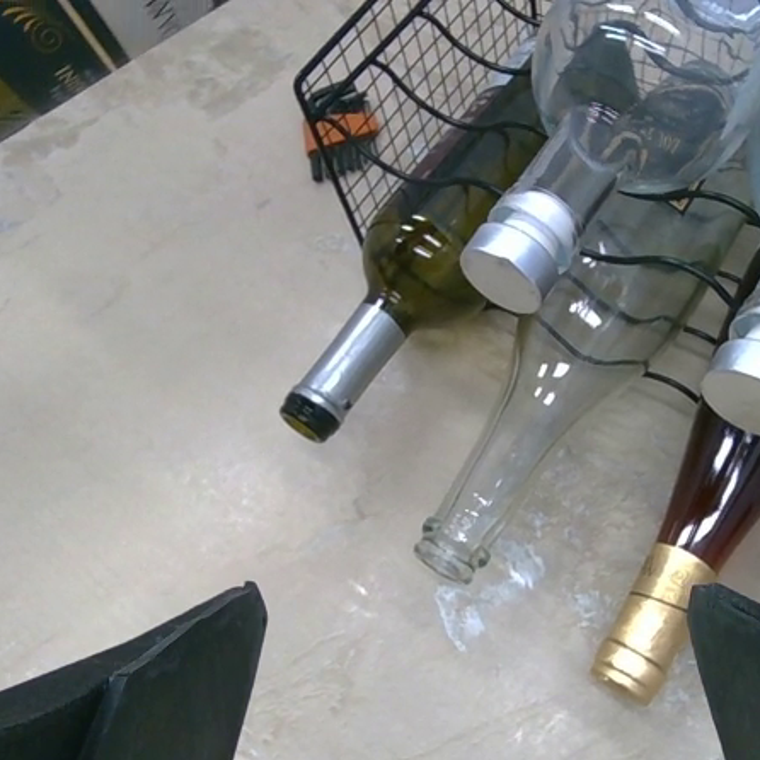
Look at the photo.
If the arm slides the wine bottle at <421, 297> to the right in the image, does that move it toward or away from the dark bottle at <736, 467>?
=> toward
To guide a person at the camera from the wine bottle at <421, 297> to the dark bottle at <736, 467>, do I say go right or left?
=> right
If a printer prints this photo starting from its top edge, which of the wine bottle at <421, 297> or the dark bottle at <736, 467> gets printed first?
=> the wine bottle
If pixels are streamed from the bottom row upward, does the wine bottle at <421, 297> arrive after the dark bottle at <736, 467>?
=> yes
